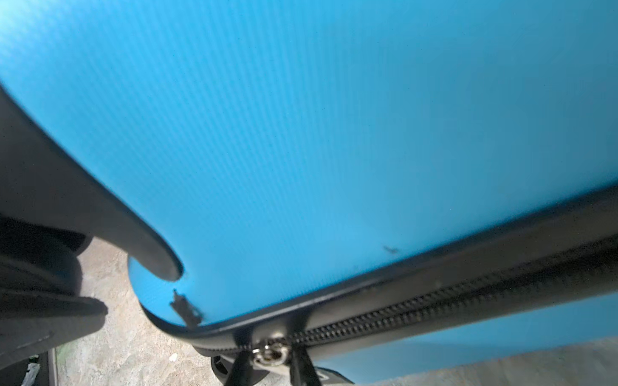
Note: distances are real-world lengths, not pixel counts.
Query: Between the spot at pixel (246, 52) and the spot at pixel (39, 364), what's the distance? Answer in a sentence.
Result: The distance from the spot at pixel (246, 52) to the spot at pixel (39, 364) is 478 mm.
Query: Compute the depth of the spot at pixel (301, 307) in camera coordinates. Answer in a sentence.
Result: The z-distance from the camera to the spot at pixel (301, 307) is 78 mm.
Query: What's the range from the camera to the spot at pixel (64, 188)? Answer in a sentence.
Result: In camera coordinates, the spot at pixel (64, 188) has a depth of 48 mm.
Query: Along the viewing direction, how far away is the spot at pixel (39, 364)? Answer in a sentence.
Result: The scene depth at the spot at pixel (39, 364) is 306 mm.
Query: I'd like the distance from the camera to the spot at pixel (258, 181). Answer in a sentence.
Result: Looking through the camera, the spot at pixel (258, 181) is about 52 mm away.
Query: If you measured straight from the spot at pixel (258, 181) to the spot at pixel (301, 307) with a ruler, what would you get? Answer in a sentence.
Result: Going straight from the spot at pixel (258, 181) to the spot at pixel (301, 307) covers 41 mm.
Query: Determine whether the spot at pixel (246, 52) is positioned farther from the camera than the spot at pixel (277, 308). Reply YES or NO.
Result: NO
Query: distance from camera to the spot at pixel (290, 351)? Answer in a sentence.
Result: The scene depth at the spot at pixel (290, 351) is 90 mm.
